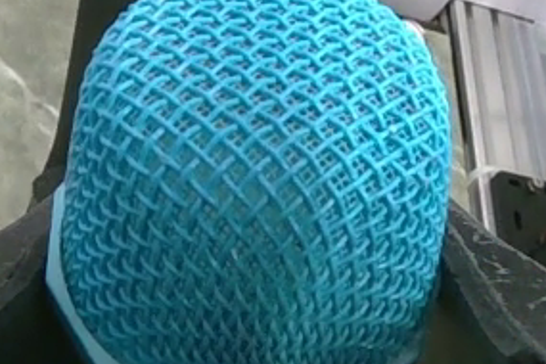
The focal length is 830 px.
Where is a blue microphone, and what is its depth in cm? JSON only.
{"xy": [253, 192], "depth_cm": 7.9}
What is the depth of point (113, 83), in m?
0.09
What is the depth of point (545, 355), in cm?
7.1
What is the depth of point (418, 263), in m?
0.09
